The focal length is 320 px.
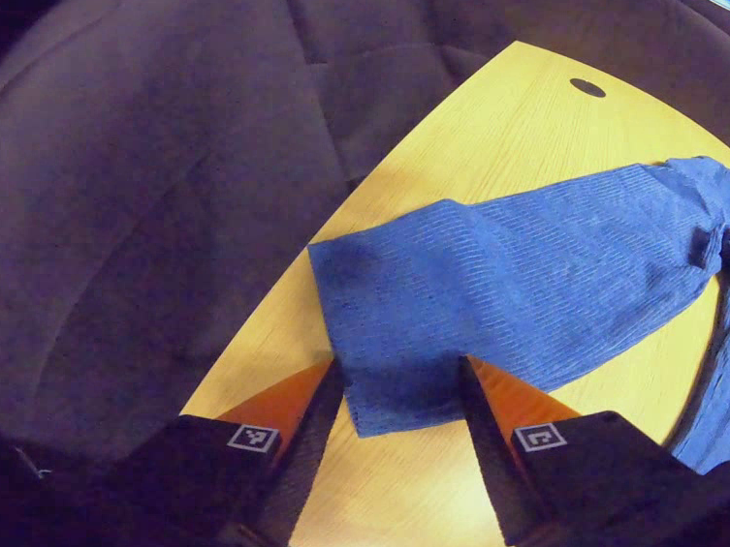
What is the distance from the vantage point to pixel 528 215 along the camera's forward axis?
0.199 metres

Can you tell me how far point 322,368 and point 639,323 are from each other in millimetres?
201

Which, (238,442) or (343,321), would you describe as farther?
(343,321)

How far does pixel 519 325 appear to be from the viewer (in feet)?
0.536

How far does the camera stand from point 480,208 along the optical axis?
20.7 cm

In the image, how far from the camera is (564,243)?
18.4cm

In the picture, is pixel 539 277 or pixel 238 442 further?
pixel 539 277

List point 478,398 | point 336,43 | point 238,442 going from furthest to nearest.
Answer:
1. point 336,43
2. point 478,398
3. point 238,442

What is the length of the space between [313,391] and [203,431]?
0.052 meters

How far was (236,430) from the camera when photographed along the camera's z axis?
3.13 inches

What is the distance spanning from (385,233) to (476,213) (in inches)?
2.62

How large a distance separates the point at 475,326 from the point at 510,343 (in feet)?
0.078

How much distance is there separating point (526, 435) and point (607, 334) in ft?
0.431

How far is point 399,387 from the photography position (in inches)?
6.26

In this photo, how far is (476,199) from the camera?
0.706ft

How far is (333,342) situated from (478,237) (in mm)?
117

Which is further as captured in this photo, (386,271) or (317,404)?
(386,271)

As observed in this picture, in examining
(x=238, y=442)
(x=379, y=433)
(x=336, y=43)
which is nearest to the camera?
(x=238, y=442)

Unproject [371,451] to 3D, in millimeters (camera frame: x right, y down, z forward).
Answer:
(1, 113, 146)

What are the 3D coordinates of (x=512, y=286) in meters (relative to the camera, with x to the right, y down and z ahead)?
(0.090, 0.010, 0.176)

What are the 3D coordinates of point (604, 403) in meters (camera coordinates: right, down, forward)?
(0.146, 0.097, 0.135)

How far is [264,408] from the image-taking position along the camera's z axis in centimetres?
10.2

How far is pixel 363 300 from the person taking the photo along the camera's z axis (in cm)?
18.7
